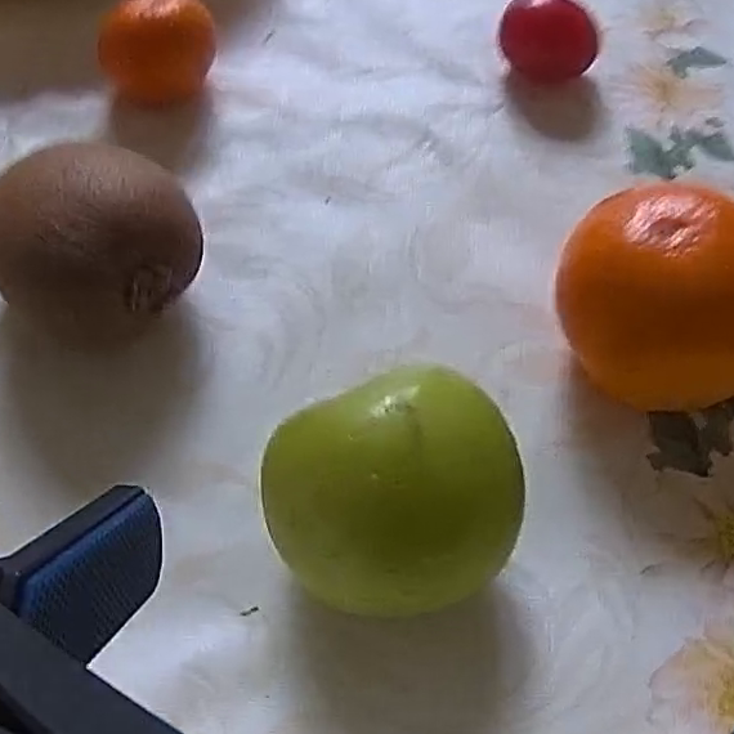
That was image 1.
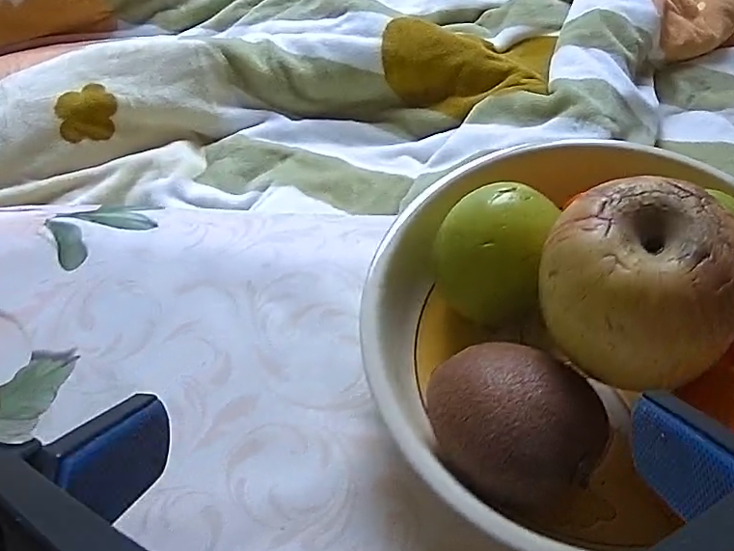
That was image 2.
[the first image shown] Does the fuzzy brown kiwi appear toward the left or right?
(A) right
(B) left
B
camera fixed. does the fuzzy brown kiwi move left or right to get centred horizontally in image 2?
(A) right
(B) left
B
